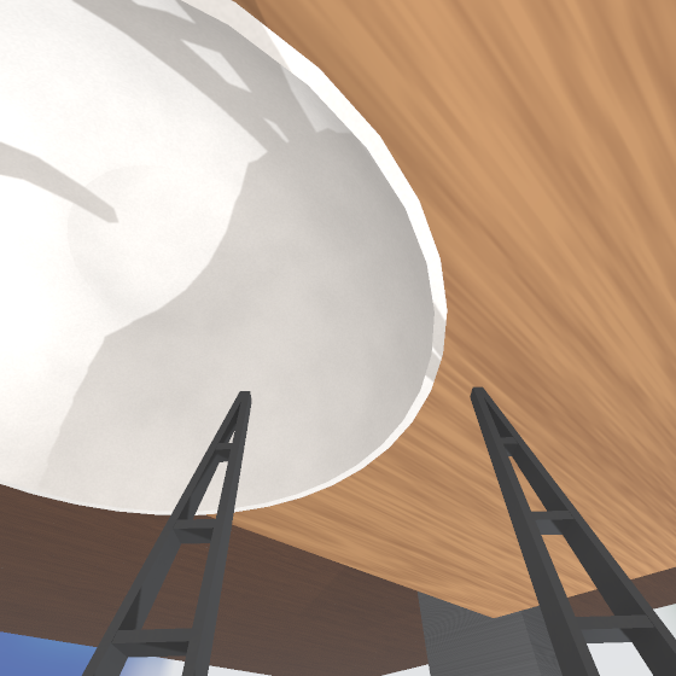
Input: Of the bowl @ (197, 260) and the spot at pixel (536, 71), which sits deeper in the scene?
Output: bowl @ (197, 260)
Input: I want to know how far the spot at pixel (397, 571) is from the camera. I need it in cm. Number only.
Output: 34.6
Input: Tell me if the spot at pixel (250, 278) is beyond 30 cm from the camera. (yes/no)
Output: No
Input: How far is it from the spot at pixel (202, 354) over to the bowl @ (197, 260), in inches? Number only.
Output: 1.7
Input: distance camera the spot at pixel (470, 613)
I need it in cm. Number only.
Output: 160.9
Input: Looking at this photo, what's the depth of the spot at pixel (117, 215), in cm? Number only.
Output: 13.3
